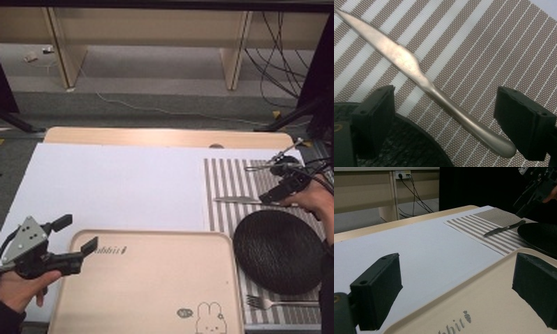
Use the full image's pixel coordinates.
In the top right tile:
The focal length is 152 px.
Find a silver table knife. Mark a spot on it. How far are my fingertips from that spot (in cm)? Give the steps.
Where the fingertips would meet: pixel (442, 92), depth ≈ 11.2 cm
Silver table knife: pixel (422, 74), depth ≈ 15.8 cm
Ahead = object depth - fingertip depth = 15.8 - 11.2 = 4.6 cm
Right of the fingertips ≈ -1.7 cm
Down from the fingertips ≈ -1.6 cm
Distance = √(ahead² + right² + down²) = √(4.6² + (-1.7)² + (-1.6)²) = 5.2 cm
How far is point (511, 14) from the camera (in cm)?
17.7
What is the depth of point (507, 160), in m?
0.157
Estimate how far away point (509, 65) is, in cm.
16.9
